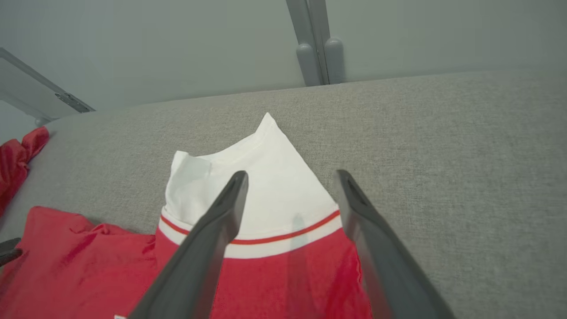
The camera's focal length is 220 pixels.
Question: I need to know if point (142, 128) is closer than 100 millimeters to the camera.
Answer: no

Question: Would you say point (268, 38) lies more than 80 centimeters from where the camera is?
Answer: no

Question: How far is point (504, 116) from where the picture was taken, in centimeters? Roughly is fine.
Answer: 17 centimeters

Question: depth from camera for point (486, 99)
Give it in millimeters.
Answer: 179 millimeters

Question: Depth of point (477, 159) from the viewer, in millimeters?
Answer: 155 millimeters

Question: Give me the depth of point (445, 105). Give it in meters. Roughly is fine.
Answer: 0.19 meters

